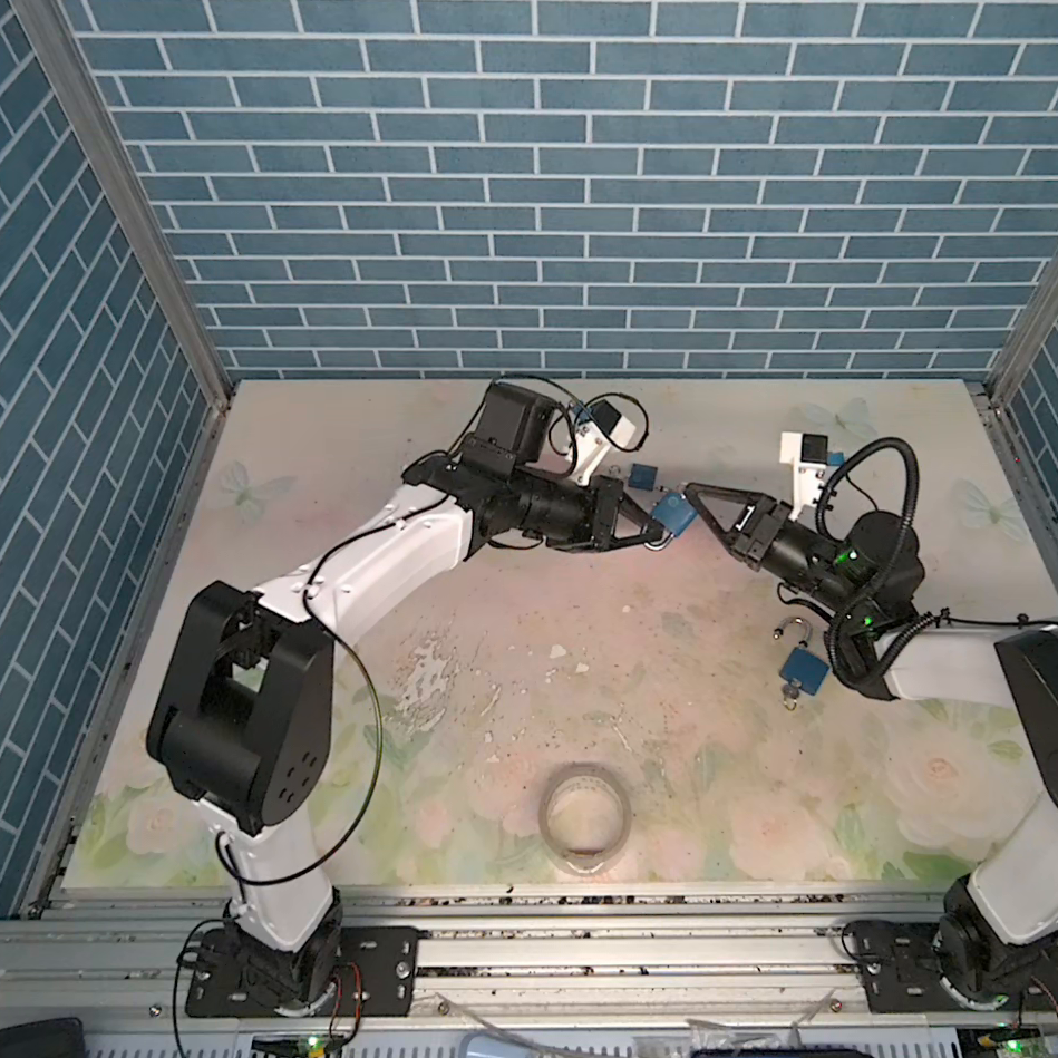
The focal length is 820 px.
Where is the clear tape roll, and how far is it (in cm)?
(585, 809), 84.8 cm
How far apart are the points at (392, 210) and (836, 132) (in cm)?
54.7
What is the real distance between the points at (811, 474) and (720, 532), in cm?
10.7
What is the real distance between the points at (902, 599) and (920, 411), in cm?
58.3
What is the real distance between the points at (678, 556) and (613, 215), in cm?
44.3
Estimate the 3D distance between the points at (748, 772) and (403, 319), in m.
0.75
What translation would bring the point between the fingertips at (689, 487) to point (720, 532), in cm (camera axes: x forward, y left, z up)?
-3.4, -2.6, -4.3
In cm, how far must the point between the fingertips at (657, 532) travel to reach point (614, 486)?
9.4
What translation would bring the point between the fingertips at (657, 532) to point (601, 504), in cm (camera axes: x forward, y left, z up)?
-8.1, 5.9, 3.3
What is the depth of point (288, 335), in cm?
120.1
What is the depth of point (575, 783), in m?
0.84
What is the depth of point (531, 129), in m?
0.95
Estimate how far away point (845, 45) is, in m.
0.89
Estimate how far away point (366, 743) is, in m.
0.90
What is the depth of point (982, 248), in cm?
109.0
